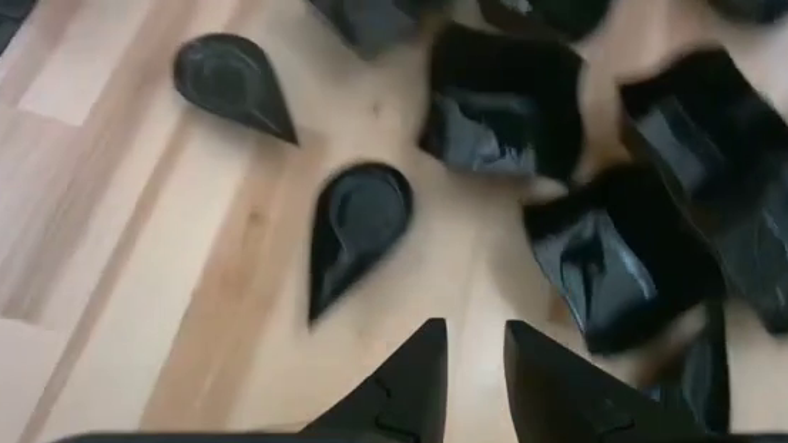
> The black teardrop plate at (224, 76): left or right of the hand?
For the black teardrop plate at (224, 76), it's left.
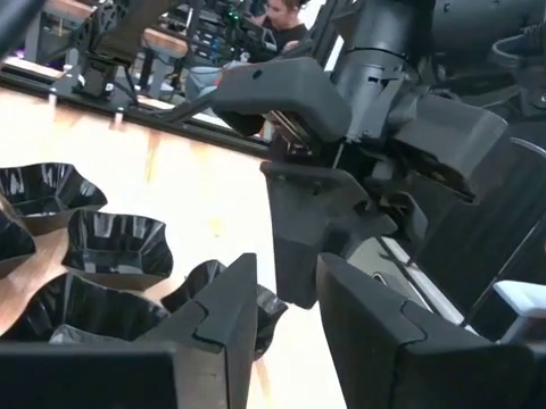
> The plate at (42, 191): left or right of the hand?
For the plate at (42, 191), it's left.
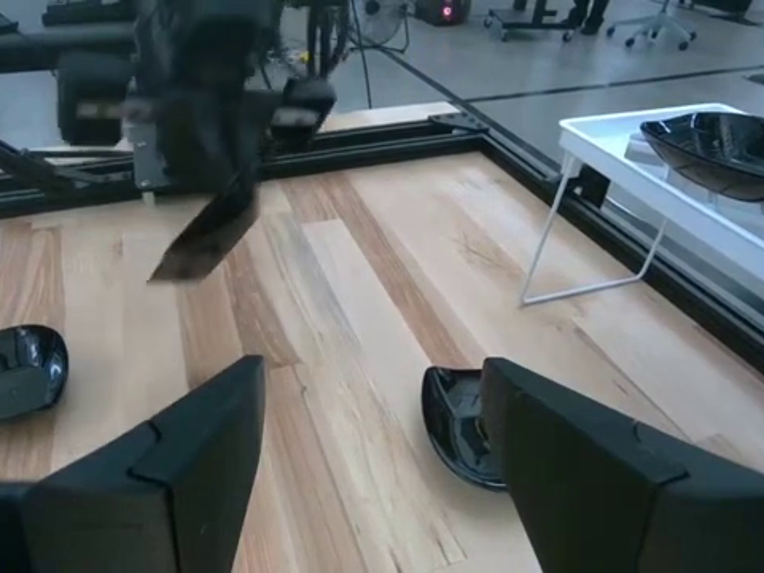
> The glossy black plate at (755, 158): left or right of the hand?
For the glossy black plate at (755, 158), it's right.
